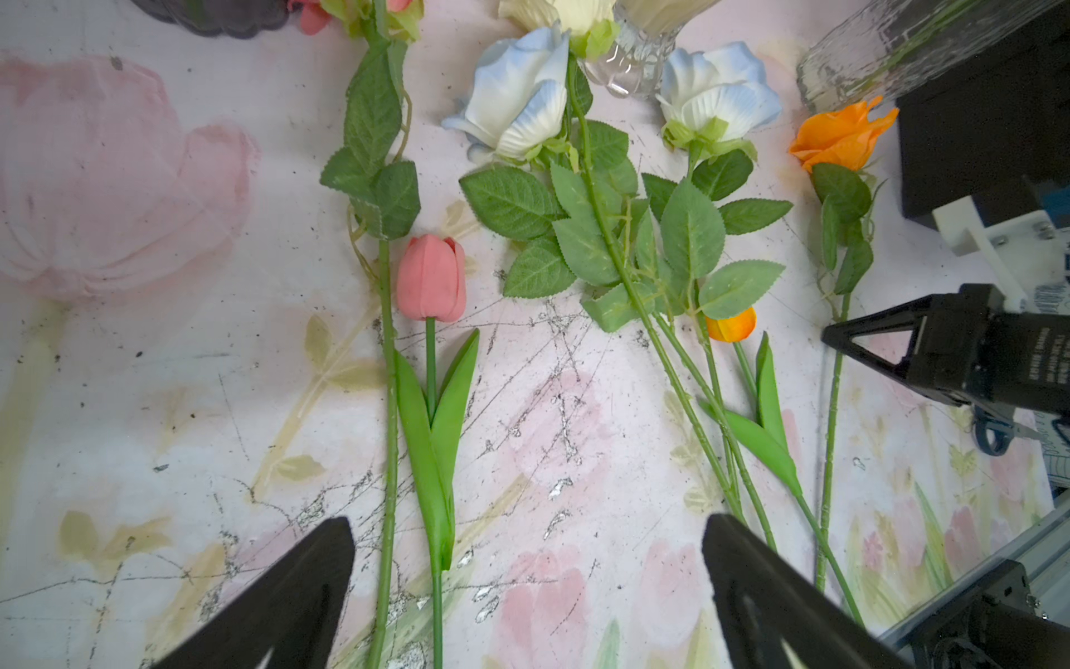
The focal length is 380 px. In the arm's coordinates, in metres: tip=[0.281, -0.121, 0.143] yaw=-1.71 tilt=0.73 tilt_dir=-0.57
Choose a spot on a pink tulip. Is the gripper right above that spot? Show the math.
Pink tulip: pixel (432, 263)
Going straight down, the gripper lands at: (454, 465)
Error right in the picture ≈ -0.018 m
Error up in the picture ≈ 0.095 m
Picture right, in the arm's axes = (cos(yaw), sin(yaw)) = (cos(-1.71), sin(-1.71)) = (-0.139, -0.990)
Picture up, in the arm's axes = (-sin(yaw), cos(yaw)) = (0.990, -0.139)
Move = error right · picture right + error up · picture up = -0.018 · (-0.139, -0.990) + 0.095 · (0.990, -0.139) = (0.097, 0.005) m
Goal = tip + move = (0.281, -0.121) + (0.097, 0.005) = (0.378, -0.116) m
Length of the move = √(0.097² + 0.005²) = 0.097 m
Lined up (within 0.02 m)? 0.097 ≥ 0.02, so no
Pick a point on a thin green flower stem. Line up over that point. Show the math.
Thin green flower stem: pixel (837, 368)
Going straight down, the gripper lands at: (454, 465)
Error right in the picture ≈ 0.344 m
Error up in the picture ≈ 0.055 m
Picture right, in the arm's axes = (cos(yaw), sin(yaw)) = (cos(-1.71), sin(-1.71)) = (-0.139, -0.990)
Picture up, in the arm's axes = (-sin(yaw), cos(yaw)) = (0.990, -0.139)
Move = error right · picture right + error up · picture up = 0.344 · (-0.139, -0.990) + 0.055 · (0.990, -0.139) = (0.007, -0.348) m
Goal = tip + move = (0.281, -0.121) + (0.007, -0.348) = (0.288, -0.469) m
Length of the move = √(0.007² + (-0.348)²) = 0.348 m
Lined up before moving (within 0.02 m)? 0.348 ≥ 0.02, so no
